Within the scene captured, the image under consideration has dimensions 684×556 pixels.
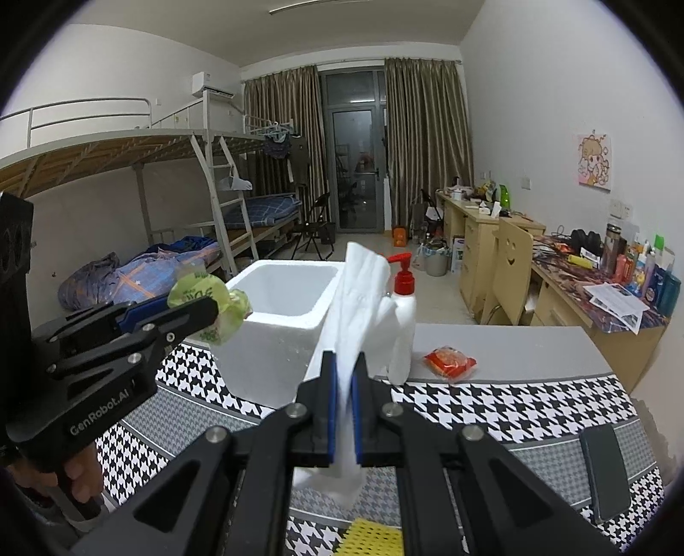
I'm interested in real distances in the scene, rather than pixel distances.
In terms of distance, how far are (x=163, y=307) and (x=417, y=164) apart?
3720 mm

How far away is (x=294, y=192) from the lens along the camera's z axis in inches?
139.55

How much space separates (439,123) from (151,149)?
3415 mm

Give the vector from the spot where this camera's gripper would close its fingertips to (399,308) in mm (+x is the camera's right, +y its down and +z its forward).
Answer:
(72, -15, 200)

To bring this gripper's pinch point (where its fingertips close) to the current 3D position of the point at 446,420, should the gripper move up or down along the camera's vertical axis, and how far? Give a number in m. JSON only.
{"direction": "down", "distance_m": 0.140}

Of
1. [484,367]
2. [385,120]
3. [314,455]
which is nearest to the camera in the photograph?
[314,455]

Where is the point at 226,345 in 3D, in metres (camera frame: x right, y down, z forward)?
(-0.147, 0.069, 0.305)

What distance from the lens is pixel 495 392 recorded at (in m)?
0.335

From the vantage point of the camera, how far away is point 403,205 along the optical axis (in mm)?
3484

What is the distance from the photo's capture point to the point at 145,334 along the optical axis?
9.7 centimetres

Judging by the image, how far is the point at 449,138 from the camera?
2960mm

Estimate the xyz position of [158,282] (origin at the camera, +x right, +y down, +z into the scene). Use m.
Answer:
(-0.967, -0.049, 1.134)

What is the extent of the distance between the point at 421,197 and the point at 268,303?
343.4 centimetres

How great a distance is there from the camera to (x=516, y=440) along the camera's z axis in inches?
9.91

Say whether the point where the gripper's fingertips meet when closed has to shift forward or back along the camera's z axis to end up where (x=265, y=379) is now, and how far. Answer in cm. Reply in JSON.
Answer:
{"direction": "forward", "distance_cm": 18.5}

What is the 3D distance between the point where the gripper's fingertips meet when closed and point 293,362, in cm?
17.1

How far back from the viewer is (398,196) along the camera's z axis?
3451 millimetres

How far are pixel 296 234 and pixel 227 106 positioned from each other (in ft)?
7.536

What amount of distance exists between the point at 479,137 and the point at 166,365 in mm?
3612

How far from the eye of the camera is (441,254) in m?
2.361

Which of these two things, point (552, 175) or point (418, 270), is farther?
point (418, 270)

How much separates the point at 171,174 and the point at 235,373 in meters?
2.914

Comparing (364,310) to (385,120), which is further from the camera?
(385,120)

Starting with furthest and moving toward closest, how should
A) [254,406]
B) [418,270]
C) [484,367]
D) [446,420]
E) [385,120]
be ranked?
[385,120], [418,270], [484,367], [254,406], [446,420]

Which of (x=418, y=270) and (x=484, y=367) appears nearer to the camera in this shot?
(x=484, y=367)

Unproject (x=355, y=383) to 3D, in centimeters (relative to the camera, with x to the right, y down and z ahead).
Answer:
(0.5, 3.5, 9.6)

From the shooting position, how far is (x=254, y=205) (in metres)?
3.306
